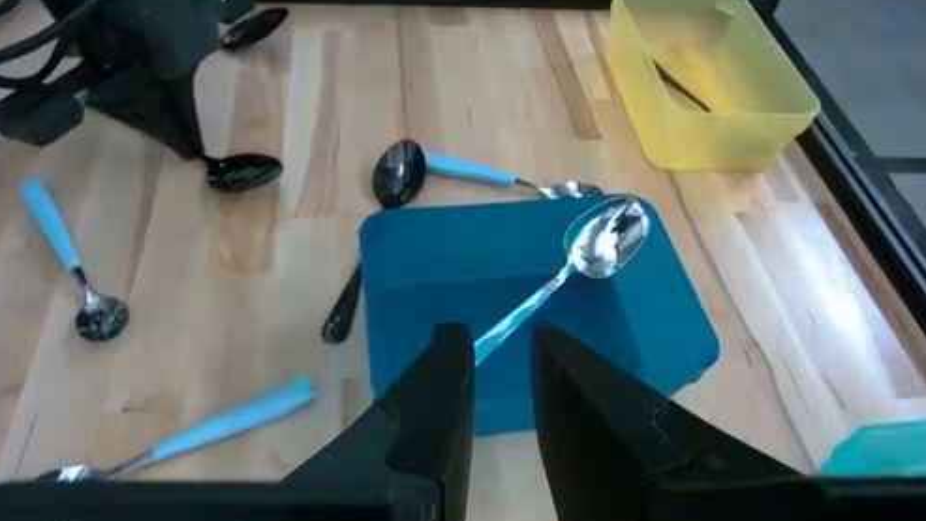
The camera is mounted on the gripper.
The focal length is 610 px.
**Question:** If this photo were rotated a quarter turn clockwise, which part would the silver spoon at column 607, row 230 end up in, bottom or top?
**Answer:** bottom

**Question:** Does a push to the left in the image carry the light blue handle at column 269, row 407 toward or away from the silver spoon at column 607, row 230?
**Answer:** away from

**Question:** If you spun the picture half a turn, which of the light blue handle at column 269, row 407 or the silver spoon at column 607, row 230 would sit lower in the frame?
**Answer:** the silver spoon

